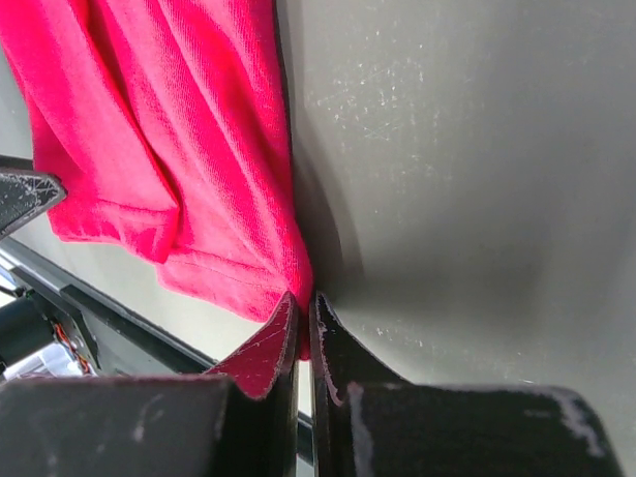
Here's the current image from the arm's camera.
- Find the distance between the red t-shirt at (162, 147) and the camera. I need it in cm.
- Roughly 17.1 centimetres.
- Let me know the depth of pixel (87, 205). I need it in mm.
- Roughly 231 millimetres.
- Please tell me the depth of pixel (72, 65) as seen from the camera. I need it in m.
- Roughly 0.189 metres.
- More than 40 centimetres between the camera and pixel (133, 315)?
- Nope.
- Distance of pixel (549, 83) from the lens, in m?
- Roughly 0.083 metres.
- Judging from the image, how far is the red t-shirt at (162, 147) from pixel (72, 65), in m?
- Roughly 0.066 metres.
